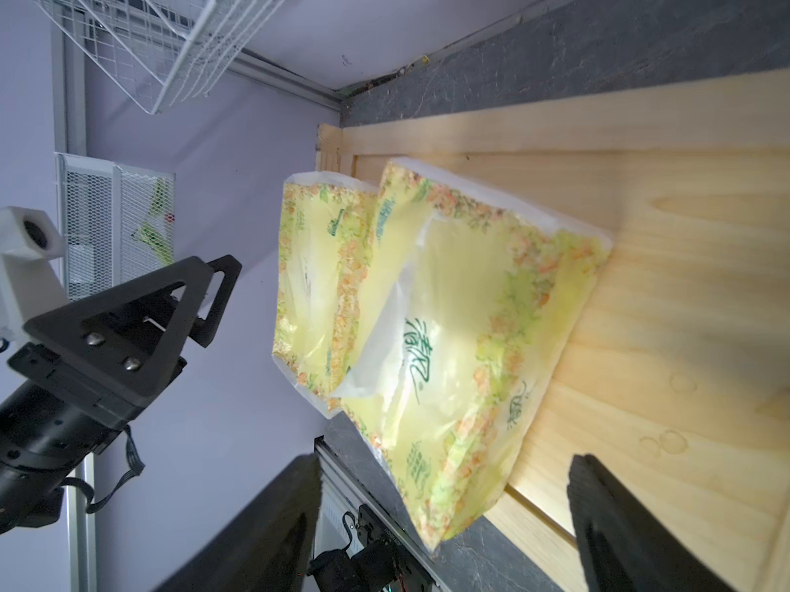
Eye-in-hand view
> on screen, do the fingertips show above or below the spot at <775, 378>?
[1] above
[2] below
2
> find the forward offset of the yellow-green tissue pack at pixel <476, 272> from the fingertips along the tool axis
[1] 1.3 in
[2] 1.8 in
2
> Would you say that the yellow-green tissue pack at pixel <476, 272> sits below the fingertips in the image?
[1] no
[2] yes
1
